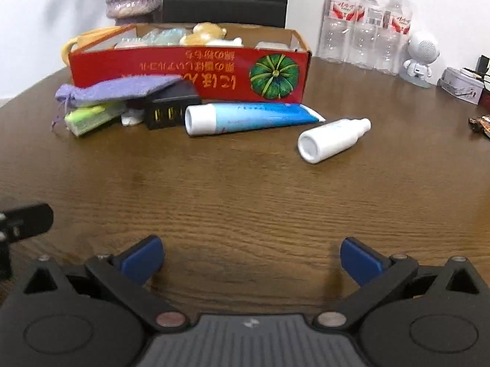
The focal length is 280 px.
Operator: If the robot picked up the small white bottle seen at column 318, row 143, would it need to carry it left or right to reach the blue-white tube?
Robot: left
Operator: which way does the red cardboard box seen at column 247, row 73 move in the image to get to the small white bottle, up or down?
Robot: down
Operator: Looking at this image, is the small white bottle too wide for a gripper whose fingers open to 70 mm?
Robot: no
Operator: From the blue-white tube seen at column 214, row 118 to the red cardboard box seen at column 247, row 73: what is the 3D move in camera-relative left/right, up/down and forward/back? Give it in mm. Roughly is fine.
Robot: right: 29, then up: 67, then forward: 59
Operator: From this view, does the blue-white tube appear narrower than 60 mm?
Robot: yes
